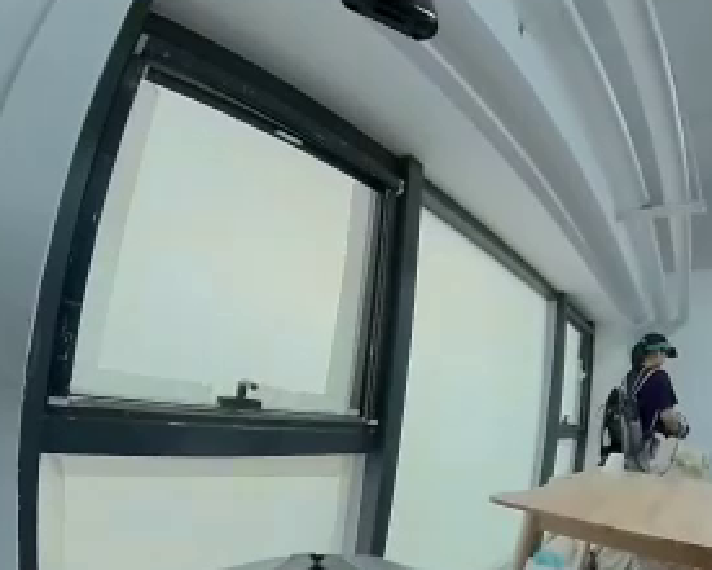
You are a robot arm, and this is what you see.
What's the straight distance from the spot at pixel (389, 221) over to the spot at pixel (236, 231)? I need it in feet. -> about 1.7 feet
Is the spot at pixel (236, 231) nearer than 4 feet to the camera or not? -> yes
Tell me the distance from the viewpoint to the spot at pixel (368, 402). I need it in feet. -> about 3.6 feet
